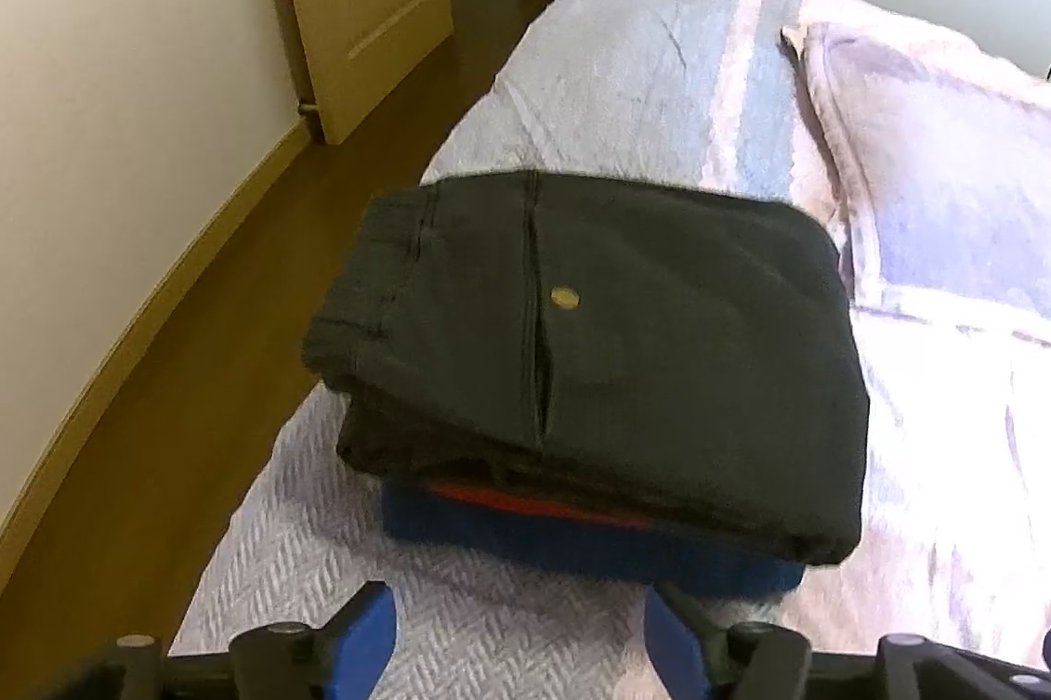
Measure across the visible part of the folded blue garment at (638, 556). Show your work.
True size ≈ 26.6 cm
Opposite edges: (382, 509), (796, 586)
Apparent size = √((796 − 382)² + (586 − 509)²) = 421 px
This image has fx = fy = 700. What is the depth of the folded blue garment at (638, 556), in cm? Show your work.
Depth = focal length × true size ÷ apparent size = 700 × 26.6 ÷ 421 = 44.2 cm
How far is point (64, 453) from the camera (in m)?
1.121
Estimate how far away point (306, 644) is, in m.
0.095
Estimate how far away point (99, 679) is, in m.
0.079
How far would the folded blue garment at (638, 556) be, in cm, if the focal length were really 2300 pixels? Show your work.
Depth = focal length × true size ÷ apparent size = 2300 × 26.6 ÷ 421 = 145.3 cm
